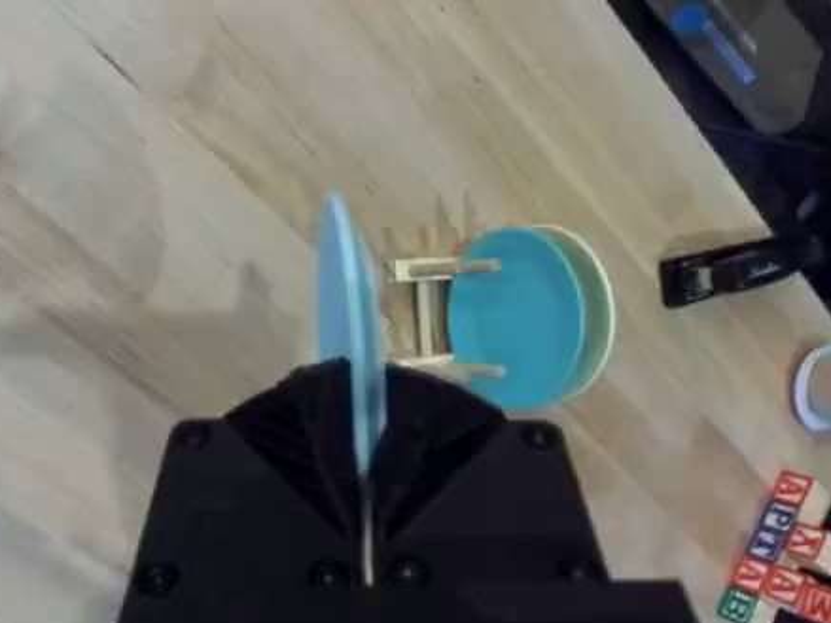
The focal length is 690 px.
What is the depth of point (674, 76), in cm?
174.9
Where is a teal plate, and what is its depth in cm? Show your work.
Position in the image: (515, 309)
Endpoints: (516, 228), (516, 408)
Span in the image = 408 − 228 = 180 px
Real span ≈ 11.2 cm
Depth = focal length × real span ÷ span in the image = 690 × 11.2 ÷ 180 = 42.9 cm
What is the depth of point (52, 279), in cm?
38.3
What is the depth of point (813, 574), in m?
0.607
